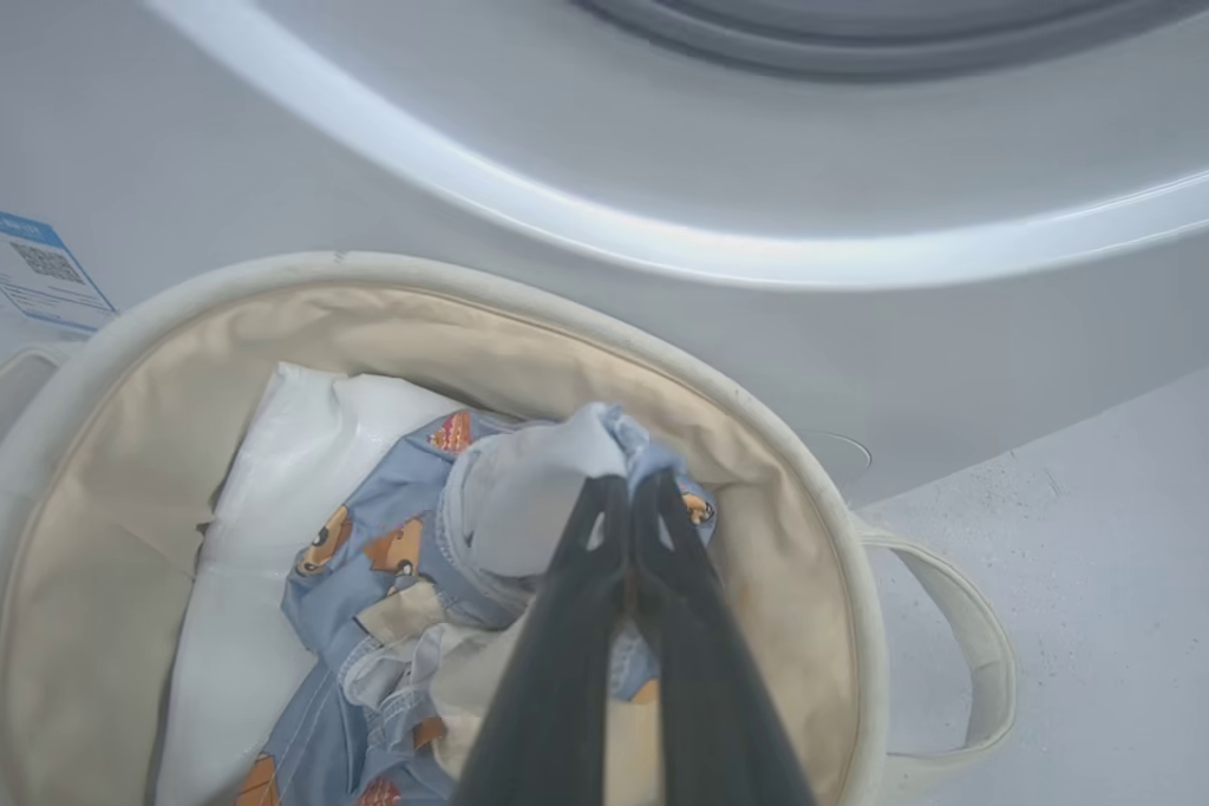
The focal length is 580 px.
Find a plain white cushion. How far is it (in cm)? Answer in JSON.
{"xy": [332, 420], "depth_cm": 28.8}
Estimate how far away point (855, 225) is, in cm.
24.3
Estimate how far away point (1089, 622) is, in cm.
58.6
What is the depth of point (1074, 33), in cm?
16.6
